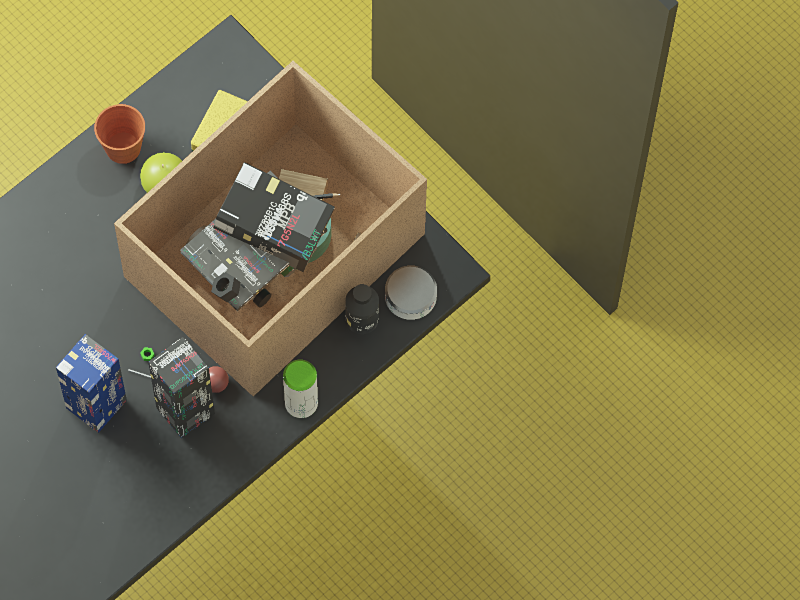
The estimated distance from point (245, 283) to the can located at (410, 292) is 0.9 ft.
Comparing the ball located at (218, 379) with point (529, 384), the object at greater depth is point (529, 384).
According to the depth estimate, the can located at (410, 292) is 16.8 ft from the camera.
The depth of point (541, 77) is 17.7 ft.
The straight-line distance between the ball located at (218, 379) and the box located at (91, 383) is 0.8 ft.
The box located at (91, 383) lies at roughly 16.1 ft from the camera.
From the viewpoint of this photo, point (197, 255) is 16.4 ft away.
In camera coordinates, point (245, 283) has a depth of 16.4 ft.
